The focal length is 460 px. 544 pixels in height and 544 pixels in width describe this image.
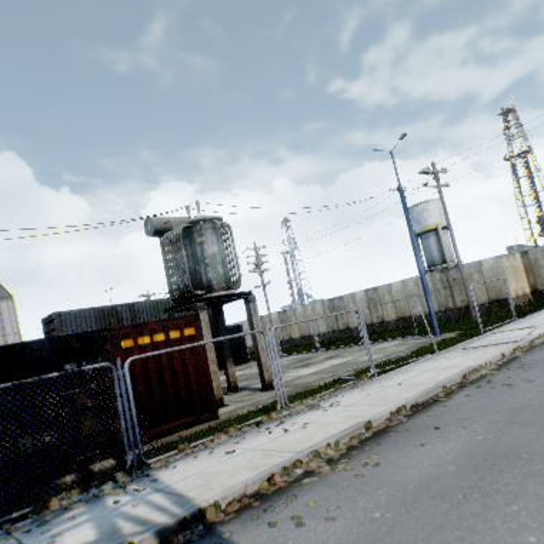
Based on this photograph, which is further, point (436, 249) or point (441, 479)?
point (436, 249)

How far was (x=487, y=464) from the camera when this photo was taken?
5862mm

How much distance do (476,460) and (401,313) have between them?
2908 cm

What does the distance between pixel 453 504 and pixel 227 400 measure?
1207cm

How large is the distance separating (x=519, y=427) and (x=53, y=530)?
711 centimetres

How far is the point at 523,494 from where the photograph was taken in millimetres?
4838

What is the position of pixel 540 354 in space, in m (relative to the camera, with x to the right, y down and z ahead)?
(7.63, 2.36, 12.53)

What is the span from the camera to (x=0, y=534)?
717 cm

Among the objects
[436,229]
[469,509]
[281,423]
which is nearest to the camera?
[469,509]

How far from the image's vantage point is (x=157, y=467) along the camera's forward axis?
8711 millimetres

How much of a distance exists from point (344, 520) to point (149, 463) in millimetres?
4842

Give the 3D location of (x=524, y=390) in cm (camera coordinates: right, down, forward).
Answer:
(521, 245, 911)

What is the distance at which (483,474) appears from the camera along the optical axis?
5.59 metres

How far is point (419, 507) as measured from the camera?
514 centimetres

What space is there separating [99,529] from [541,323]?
1779 cm

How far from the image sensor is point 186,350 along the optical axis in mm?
12773

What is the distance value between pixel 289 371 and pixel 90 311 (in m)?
15.7

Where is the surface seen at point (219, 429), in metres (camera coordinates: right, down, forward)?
(-1.26, 3.87, 11.36)

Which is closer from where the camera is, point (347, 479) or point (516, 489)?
point (516, 489)

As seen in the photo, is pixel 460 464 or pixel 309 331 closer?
pixel 460 464

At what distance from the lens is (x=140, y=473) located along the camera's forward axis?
8588 millimetres

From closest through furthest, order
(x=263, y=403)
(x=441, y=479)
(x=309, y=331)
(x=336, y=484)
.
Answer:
1. (x=441, y=479)
2. (x=336, y=484)
3. (x=263, y=403)
4. (x=309, y=331)

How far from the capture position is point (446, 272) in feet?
103
